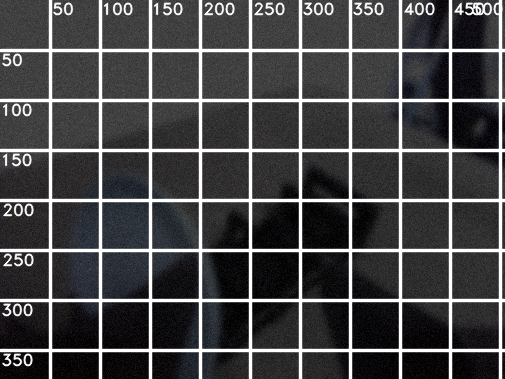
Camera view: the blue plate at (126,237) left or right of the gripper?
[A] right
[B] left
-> [B]
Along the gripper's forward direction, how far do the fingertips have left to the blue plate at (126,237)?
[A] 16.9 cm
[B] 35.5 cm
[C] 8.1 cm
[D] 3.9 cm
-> [A]
